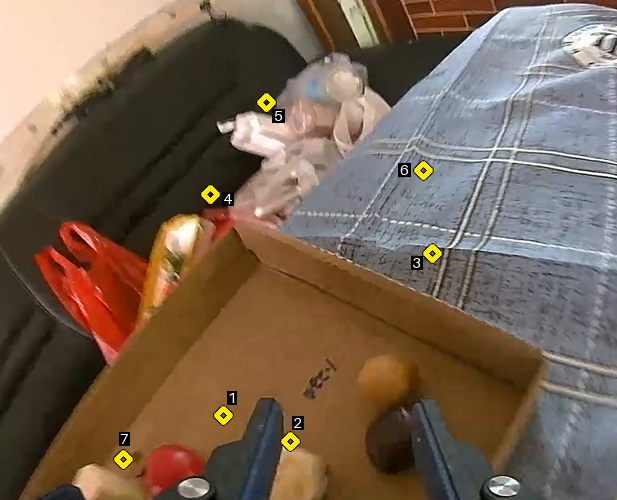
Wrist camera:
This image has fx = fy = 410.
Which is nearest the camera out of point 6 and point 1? point 1
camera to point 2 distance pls approximately 7.3 inches
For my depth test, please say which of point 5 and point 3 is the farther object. point 5
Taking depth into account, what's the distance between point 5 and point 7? approximately 43.3 inches
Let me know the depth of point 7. approximately 8.8 inches
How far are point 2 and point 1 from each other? approximately 1.9 inches
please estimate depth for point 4 approximately 40.2 inches
